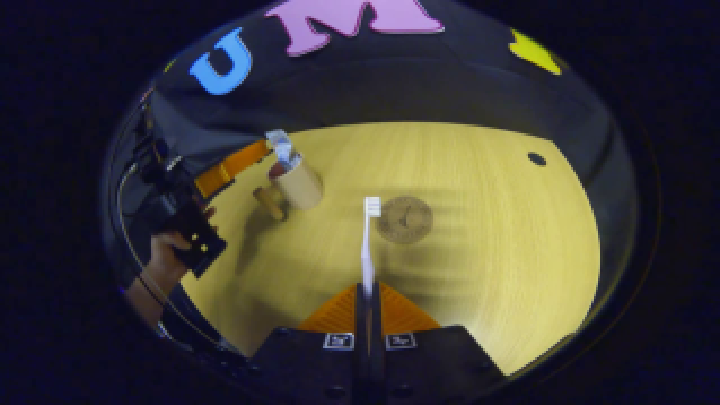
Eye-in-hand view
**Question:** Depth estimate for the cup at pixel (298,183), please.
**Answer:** The cup at pixel (298,183) sits about 30.5 cm away.

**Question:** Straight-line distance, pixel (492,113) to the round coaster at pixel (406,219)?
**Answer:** About 40.8 cm apart.

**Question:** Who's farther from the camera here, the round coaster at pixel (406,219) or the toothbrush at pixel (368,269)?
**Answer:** The round coaster is the farther one.

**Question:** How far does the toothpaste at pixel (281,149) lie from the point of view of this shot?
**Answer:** The depth is 26.5 cm.

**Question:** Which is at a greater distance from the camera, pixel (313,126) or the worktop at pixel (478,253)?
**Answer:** Looks like pixel (313,126).

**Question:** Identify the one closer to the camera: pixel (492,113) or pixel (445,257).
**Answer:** Should be pixel (445,257).

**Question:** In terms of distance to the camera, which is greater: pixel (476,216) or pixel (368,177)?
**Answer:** It's pixel (368,177).

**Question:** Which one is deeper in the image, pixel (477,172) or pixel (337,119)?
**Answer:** Looks like pixel (337,119).

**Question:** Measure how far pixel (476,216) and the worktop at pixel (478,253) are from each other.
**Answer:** That's roughly 7.0 cm.

